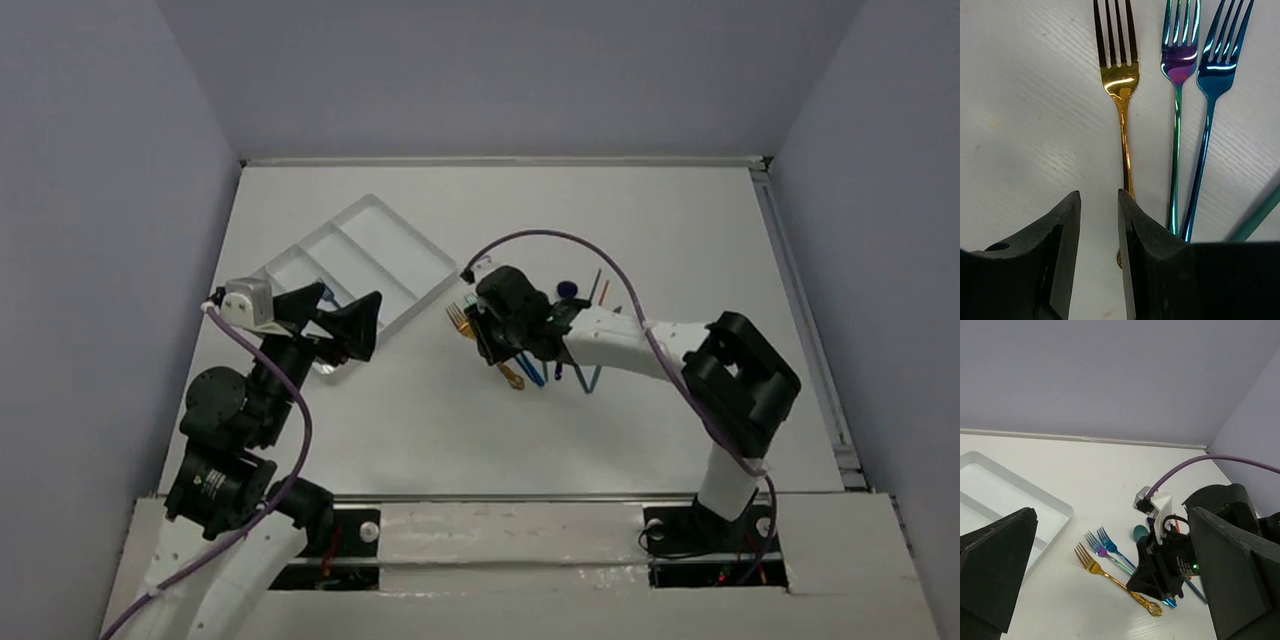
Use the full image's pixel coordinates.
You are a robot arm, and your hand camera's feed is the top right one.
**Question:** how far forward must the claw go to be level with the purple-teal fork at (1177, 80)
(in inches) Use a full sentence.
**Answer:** Along the tool axis, the purple-teal fork at (1177, 80) sits beyond the tool tip by 2.9 inches.

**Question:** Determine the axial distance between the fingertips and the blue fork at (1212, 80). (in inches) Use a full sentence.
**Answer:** The remaining forward travel before the fingers are even with the blue fork at (1212, 80) is 2.8 inches.

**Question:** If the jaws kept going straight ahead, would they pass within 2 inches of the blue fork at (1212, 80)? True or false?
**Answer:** false

